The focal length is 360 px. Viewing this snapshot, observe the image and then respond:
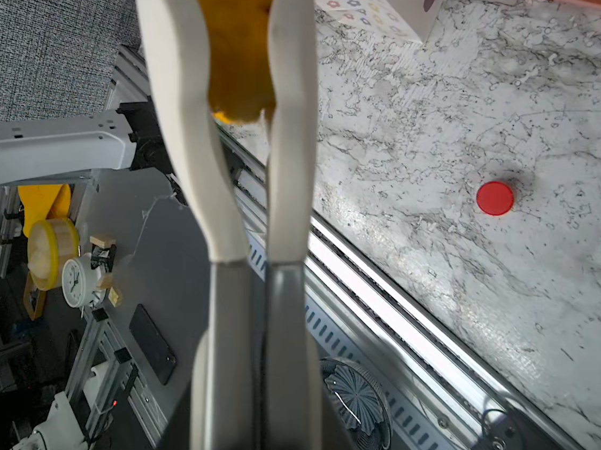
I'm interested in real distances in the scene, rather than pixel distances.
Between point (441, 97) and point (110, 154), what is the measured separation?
0.397m

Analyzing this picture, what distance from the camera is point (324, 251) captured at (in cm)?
49.1

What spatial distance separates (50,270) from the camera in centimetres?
79.2

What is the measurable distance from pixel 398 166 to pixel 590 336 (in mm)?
217

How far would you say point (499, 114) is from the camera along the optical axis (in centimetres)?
37.0

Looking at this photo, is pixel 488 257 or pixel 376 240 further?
pixel 376 240

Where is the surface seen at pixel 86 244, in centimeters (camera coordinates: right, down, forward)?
(-50.8, 4.3, 80.7)

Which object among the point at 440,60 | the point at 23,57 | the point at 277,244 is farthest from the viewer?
the point at 23,57

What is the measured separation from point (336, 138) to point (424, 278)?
185 mm

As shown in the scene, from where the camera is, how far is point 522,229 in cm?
37.6

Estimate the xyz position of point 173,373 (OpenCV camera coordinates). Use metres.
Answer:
(-0.239, 0.255, 0.680)

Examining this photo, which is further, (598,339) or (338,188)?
(338,188)

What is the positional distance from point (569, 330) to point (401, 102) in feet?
0.837

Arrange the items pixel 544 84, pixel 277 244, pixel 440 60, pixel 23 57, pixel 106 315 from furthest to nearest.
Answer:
pixel 106 315 → pixel 23 57 → pixel 440 60 → pixel 544 84 → pixel 277 244

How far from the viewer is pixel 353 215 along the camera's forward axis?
0.462 metres

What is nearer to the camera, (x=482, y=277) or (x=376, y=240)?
(x=482, y=277)

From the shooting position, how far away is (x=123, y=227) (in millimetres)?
726

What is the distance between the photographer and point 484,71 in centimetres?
37.0

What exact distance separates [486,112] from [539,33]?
0.077m

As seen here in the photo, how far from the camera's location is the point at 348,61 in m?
0.438

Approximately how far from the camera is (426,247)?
42.4cm

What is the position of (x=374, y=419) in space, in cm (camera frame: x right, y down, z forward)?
(7.9, 20.2, 44.9)

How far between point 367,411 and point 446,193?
24.8 centimetres
